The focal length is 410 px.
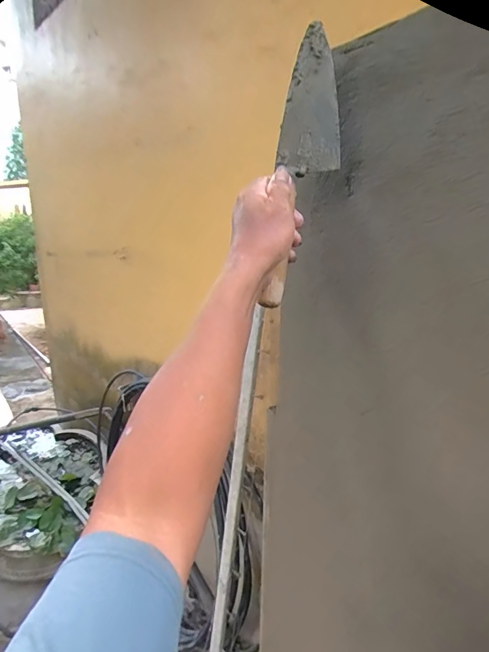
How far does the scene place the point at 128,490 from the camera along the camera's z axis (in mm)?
294

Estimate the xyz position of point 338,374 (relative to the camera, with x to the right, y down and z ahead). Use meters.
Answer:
(0.137, 0.071, 0.603)

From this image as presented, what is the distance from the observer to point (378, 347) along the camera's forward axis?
1.715ft

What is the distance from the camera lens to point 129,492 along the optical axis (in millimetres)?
294

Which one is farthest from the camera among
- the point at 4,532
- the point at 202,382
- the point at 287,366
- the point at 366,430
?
the point at 4,532

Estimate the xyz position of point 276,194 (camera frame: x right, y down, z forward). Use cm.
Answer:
(3.2, -13.3, 41.9)

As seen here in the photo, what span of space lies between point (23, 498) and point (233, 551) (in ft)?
5.186

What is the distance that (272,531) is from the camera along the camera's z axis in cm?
79.5

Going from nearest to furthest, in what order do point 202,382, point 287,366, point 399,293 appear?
1. point 202,382
2. point 399,293
3. point 287,366

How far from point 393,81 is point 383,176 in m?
0.096

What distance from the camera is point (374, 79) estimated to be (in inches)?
18.32

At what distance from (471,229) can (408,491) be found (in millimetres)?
328

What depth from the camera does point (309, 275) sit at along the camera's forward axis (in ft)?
2.026

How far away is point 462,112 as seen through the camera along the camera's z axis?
38.6cm

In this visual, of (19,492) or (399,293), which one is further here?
(19,492)

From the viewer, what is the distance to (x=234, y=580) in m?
1.551

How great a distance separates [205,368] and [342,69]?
1.308 feet

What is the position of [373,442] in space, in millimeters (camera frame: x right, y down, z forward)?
(176, 159, 566)

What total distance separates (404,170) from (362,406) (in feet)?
1.001

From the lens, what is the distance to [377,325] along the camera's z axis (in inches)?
20.37

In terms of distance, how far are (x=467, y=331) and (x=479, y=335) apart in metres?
0.013

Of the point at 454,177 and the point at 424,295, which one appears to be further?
the point at 424,295

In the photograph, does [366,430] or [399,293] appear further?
[366,430]
